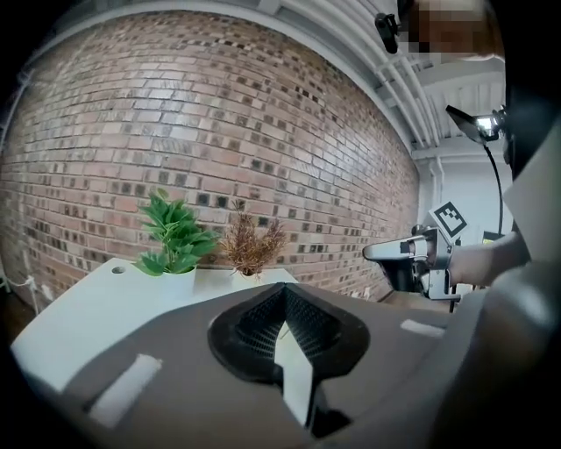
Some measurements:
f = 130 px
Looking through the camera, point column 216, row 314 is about 5.6cm away.
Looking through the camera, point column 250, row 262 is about 37.1cm away.
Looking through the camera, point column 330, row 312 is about 5.9cm away.
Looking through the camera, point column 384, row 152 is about 105.4cm away.
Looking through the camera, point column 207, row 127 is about 42.4cm away.
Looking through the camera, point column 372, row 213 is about 101.6cm away.
